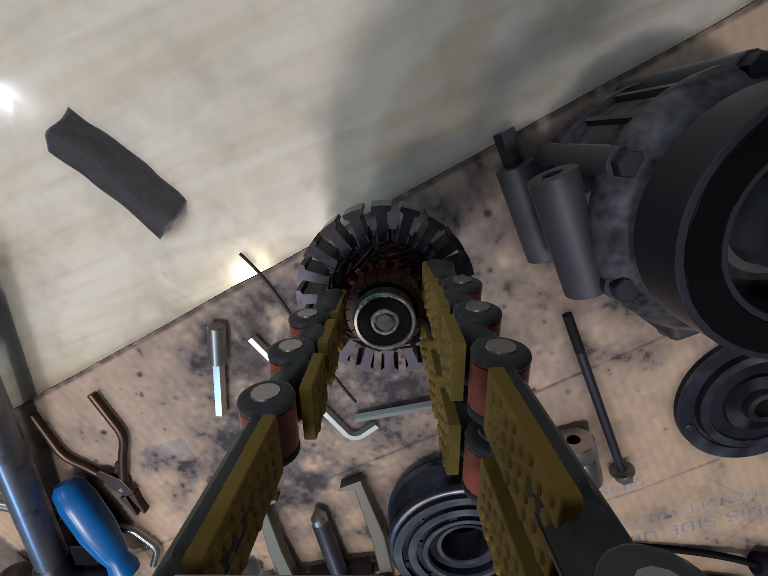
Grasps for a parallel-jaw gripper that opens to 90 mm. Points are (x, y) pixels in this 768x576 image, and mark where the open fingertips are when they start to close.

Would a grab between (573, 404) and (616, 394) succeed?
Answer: Yes

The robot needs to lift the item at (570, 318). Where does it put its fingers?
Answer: [[575, 405], [613, 390]]

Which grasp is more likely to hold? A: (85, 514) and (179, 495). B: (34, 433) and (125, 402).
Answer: B

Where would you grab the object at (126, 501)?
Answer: [[43, 445], [127, 406]]

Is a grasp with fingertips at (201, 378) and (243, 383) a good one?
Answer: Yes

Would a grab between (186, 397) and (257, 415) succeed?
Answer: Yes

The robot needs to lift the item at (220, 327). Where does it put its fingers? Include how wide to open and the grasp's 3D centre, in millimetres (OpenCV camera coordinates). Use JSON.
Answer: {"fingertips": [[201, 366], [245, 369]], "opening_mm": 33, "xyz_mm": [-119, 59, 303]}

